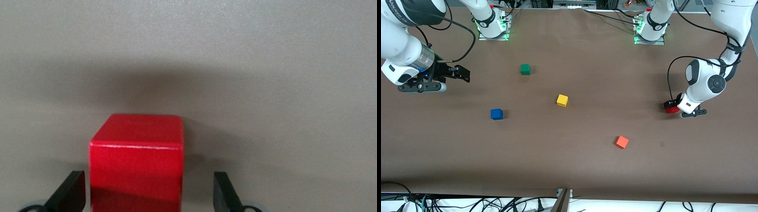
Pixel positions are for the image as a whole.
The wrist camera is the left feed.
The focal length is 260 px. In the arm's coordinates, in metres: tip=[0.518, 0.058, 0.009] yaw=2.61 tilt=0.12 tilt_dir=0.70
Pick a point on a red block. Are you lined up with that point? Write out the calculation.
Red block: pixel (137, 169)
Where the gripper would land: (149, 181)
Gap right in the image ≈ -0.002 m
Gap up in the image ≈ 0.025 m
Image right, in the arm's axes = (cos(yaw), sin(yaw)) = (cos(2.61), sin(2.61)) = (-0.862, 0.507)
Image up, in the arm's axes = (-sin(yaw), cos(yaw)) = (-0.507, -0.862)
Move = gap right × image right + gap up × image up = -0.002 × (-0.862, 0.507) + 0.025 × (-0.507, -0.862) = (-0.011, -0.023) m
Target = tip + move = (0.518, 0.058) + (-0.011, -0.023) = (0.507, 0.035) m
Distance to move = √((-0.011)² + (-0.023)²) = 0.025 m
Lined up (within 0.02 m)? 0.025 ≥ 0.02, so no
